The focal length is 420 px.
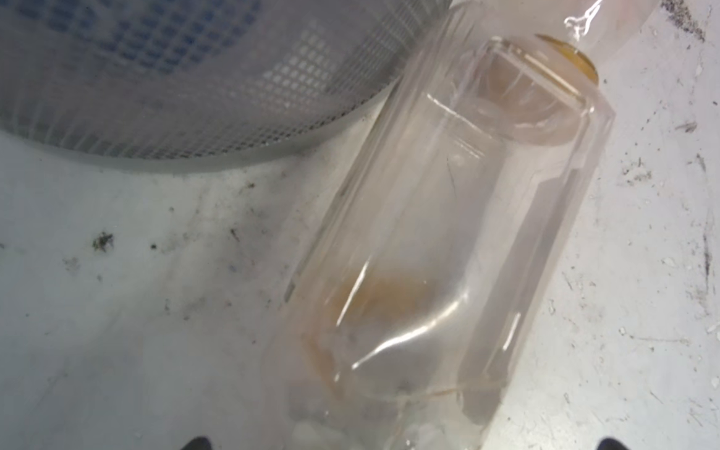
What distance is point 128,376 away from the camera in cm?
13.8

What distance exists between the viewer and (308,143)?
15.5 cm

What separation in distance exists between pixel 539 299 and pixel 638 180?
0.225 feet

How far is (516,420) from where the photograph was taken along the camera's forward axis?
145mm

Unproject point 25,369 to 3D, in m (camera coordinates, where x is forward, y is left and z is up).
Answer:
(0.136, 0.097, -0.040)

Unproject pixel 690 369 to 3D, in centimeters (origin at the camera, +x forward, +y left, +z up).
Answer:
(15.4, -13.4, -5.5)

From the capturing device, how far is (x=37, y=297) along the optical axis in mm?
140

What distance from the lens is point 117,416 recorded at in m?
0.136

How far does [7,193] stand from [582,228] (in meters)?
0.200

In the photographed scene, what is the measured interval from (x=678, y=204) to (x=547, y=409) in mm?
102

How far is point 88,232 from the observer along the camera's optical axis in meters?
0.144

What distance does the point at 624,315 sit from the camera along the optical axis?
0.509 feet

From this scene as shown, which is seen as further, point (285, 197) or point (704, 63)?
point (704, 63)

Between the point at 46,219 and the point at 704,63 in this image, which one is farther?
the point at 704,63

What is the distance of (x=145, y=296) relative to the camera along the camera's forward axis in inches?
5.60

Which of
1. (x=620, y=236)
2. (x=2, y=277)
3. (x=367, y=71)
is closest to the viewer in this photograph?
(x=367, y=71)

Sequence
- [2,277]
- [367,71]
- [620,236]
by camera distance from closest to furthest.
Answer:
[367,71] < [2,277] < [620,236]

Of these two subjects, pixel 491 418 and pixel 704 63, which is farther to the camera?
pixel 704 63

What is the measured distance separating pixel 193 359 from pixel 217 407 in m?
0.016

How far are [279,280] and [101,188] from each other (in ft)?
0.207

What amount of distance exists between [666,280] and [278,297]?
0.509 ft

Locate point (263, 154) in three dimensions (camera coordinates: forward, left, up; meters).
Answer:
(0.153, 0.033, 0.023)

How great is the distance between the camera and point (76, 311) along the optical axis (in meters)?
0.140
